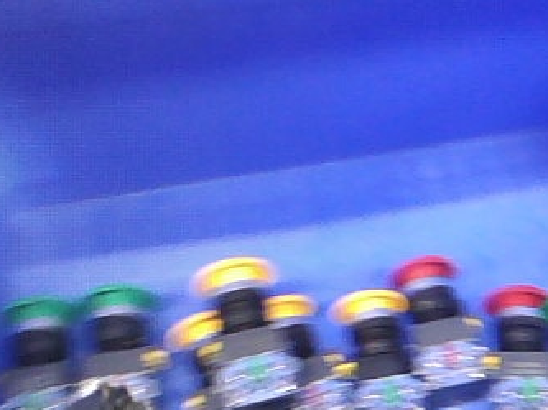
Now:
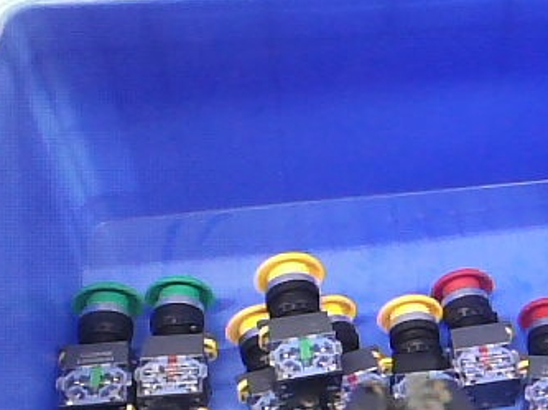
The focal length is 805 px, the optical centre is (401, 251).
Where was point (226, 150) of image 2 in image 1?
[153, 131]
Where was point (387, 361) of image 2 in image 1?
[348, 366]
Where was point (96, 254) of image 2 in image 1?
[20, 250]
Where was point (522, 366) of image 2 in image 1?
[489, 362]
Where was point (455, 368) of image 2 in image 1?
[419, 370]
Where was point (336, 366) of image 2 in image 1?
[291, 386]
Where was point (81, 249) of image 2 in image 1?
[2, 250]
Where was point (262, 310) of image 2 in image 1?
[211, 317]
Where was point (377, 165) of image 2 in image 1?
[324, 134]
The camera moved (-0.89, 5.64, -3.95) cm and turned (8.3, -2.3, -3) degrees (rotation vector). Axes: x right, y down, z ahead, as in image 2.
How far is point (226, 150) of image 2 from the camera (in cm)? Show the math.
In image 1: (153, 131)
Lens distortion: small
Corrected for the turn = (153, 131) rotated by (-8.3, 2.3, 3) degrees = (194, 237)
Disparity in y = 237 − 150 = 87 px
Pixels from centre = 237 − 251 = -14 px
Depth = (focal length × move down − pixels from centre × move ahead) ÷ disparity = (805 × 5.64 − (-14) × (-3.95)) ÷ 87 = (4540.2 − 55.3) ÷ 87 = 4484.9 ÷ 87 = 51.6 cm
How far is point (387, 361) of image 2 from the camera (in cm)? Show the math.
In image 1: (348, 366)
Lens distortion: small
Corrected for the turn = (348, 366) rotated by (-8.3, 2.3, 3) degrees = (370, 486)
Disparity in y = 486 − 361 = 125 px
Pixels from centre = 486 − 251 = 235 px
Depth = (focal length × move down − pixels from centre × move ahead) ÷ disparity = (805 × 5.64 − 235 × (-3.95)) ÷ 125 = (4540.2 − (-928.25)) ÷ 125 = 5468.45 ÷ 125 = 43.7 cm
